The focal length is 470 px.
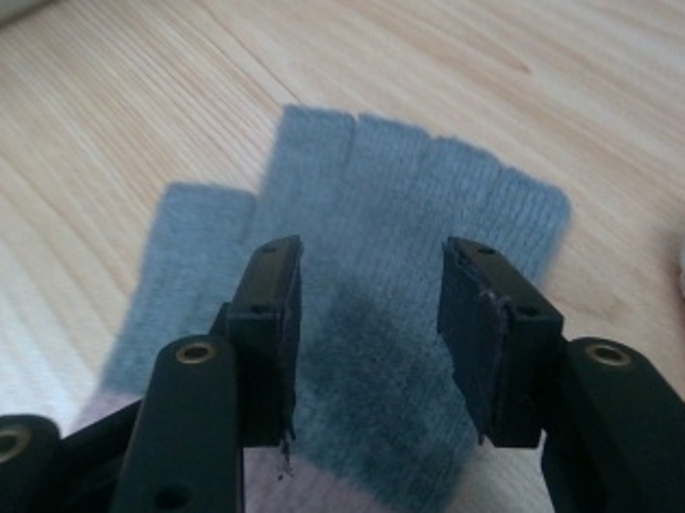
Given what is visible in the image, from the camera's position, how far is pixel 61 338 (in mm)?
128

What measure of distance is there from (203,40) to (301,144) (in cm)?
6.8

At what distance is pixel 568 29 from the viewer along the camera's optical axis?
186 millimetres

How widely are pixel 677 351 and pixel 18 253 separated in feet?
0.623

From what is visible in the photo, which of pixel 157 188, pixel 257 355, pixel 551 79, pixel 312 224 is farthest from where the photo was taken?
pixel 551 79

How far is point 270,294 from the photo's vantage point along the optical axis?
7.3 centimetres

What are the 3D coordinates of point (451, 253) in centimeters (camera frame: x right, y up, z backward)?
(2.1, 0.1, -9.2)

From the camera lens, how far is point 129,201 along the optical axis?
149 mm

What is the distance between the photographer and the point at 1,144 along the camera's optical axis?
15.8cm

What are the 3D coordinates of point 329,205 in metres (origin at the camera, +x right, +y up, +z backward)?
(-0.004, 0.014, -0.127)

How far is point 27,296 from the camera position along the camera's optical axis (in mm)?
133

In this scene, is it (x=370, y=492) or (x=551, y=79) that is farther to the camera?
(x=551, y=79)

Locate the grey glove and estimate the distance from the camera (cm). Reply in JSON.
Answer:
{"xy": [377, 246], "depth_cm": 11.4}

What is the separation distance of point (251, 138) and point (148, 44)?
0.065 meters

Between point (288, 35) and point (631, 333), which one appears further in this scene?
point (288, 35)

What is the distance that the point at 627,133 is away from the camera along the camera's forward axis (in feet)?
0.532

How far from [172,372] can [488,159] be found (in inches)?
4.24

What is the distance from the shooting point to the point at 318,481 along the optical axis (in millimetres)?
89
